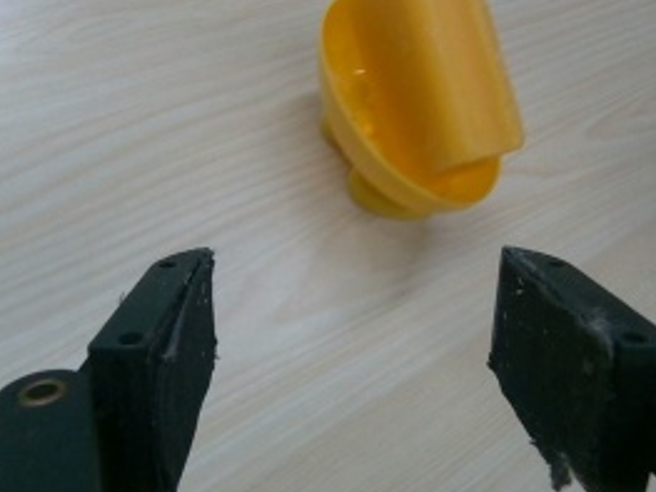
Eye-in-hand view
The depth of the curved yellow-orange shell at pixel (x=420, y=86) is 21.7 centimetres.
From the viewpoint of this photo, pixel (x=313, y=488) is 21.8 centimetres away.
Pixel (x=370, y=201) has a depth from the camera of 27.2 centimetres.
